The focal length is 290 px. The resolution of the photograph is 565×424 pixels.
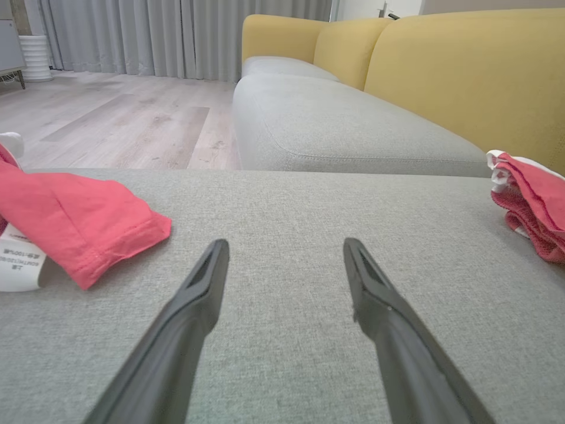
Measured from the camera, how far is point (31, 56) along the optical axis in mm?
2348

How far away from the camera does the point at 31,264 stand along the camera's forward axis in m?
0.164

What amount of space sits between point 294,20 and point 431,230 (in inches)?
108.67

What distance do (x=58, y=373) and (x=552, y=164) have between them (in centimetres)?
87.2

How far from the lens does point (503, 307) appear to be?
0.187 meters

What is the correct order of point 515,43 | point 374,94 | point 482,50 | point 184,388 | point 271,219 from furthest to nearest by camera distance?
point 374,94 > point 482,50 > point 515,43 > point 271,219 > point 184,388

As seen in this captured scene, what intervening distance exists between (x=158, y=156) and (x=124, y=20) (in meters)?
2.588

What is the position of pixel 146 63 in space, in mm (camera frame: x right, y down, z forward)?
(-1477, -1621, 3167)

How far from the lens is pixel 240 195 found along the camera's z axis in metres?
0.294

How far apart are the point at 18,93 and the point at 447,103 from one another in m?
2.784

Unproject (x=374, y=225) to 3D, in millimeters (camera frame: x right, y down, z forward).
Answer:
(84, 13, 261)

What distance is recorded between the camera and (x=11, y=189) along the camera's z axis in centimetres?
17.3

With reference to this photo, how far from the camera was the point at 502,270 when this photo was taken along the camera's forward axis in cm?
22.0

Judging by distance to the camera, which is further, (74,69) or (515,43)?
(74,69)

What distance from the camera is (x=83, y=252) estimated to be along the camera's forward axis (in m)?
0.171

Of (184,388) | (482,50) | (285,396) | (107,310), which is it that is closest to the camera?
(184,388)

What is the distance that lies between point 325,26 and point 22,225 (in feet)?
9.090

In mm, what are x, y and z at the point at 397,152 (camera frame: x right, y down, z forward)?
(243, -125, 609)

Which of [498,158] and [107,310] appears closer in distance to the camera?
[107,310]

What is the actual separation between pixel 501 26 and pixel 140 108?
6.617ft

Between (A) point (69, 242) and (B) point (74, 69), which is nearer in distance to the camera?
(A) point (69, 242)

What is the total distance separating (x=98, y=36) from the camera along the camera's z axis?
297.9 centimetres

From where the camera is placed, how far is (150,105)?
212.2cm
